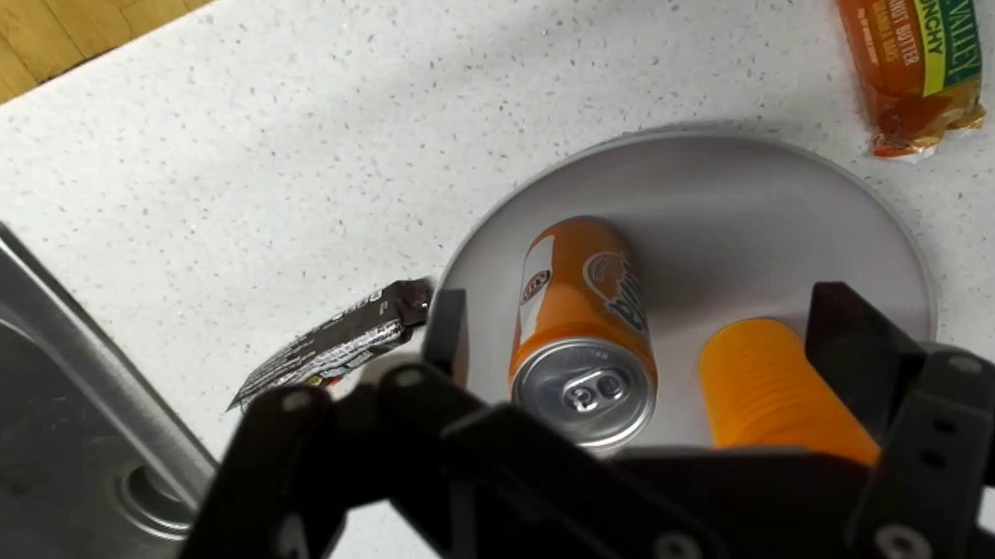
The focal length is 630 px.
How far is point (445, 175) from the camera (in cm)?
31.3
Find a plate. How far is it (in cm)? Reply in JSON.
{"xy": [765, 229], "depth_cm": 31.4}
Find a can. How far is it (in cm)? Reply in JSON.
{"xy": [583, 316], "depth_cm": 23.7}
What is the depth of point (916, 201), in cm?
30.7
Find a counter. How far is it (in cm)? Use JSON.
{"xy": [261, 151], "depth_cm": 31.1}
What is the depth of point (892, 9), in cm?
24.4
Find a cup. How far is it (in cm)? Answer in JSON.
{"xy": [774, 395], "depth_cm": 28.1}
